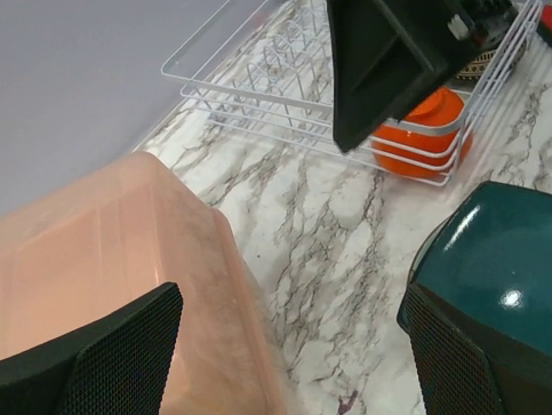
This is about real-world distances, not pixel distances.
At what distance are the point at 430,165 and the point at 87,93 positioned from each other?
49.1 cm

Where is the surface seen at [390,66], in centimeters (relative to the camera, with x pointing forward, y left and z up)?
(22.9, -5.9, 7.2)

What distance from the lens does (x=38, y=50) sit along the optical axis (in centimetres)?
60.6

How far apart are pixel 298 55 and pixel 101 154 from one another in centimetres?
34.4

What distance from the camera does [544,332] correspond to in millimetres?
320

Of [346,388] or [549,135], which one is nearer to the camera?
[346,388]

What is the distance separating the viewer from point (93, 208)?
1.032 ft

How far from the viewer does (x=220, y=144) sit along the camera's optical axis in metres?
0.66

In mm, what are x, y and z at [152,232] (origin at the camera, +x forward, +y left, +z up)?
(286, 77, -16)

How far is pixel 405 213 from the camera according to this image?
18.65 inches

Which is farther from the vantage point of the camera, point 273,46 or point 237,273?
point 273,46

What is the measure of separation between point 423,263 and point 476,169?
0.499ft

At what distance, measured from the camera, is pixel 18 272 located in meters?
0.30

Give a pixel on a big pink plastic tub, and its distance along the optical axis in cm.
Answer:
(80, 290), 27.2 cm

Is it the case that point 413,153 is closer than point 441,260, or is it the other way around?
point 441,260

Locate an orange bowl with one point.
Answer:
(417, 141)

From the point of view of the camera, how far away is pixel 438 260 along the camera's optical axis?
1.263 feet

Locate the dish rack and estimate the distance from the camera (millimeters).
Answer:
[286,61], 732 millimeters

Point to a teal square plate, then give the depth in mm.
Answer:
(550, 273), 346 mm

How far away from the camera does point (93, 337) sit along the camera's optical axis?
9.9 centimetres

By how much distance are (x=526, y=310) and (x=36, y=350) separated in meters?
0.35
